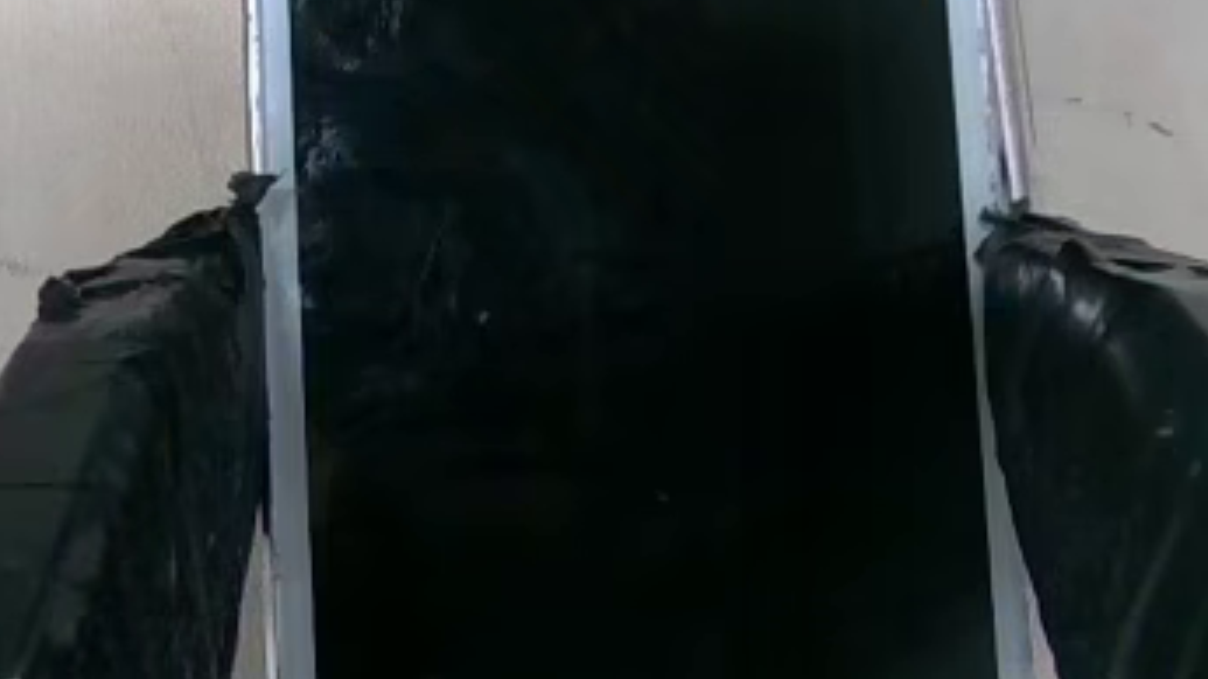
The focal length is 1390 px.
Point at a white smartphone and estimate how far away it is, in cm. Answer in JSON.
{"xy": [653, 631], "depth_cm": 9.4}
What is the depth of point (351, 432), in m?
0.097
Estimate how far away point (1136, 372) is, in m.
0.076
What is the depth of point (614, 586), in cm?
9.5
